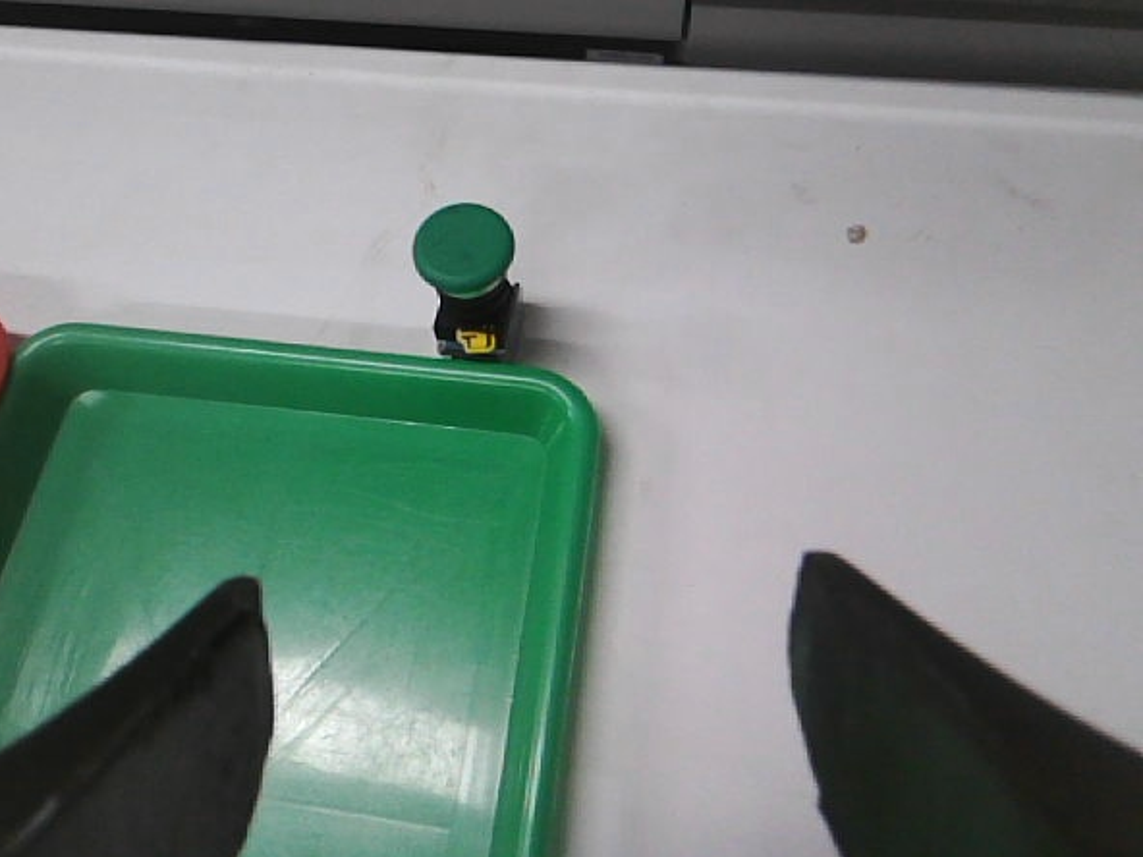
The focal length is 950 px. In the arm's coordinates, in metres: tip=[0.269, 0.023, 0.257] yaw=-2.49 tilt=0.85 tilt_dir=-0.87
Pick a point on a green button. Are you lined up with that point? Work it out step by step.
Green button: at (462, 244)
Spot straight below the gripper: (579, 801)
Error right in the image ≈ -0.034 m
Error up in the image ≈ 0.181 m
Image right, in the arm's axes = (cos(yaw), sin(yaw)) = (cos(-2.49), sin(-2.49)) = (-0.795, -0.606)
Image up, in the arm's axes = (-sin(yaw), cos(yaw)) = (0.606, -0.795)
Move = error right × image right + error up × image up = -0.034 × (-0.795, -0.606) + 0.181 × (0.606, -0.795) = (0.137, -0.123) m
Target = tip + move = (0.269, 0.023) + (0.137, -0.123) = (0.406, -0.100) m
Distance to move = √(0.137² + (-0.123)²) = 0.184 m
Lined up (within 0.02 m)? 0.184 ≥ 0.02, so no
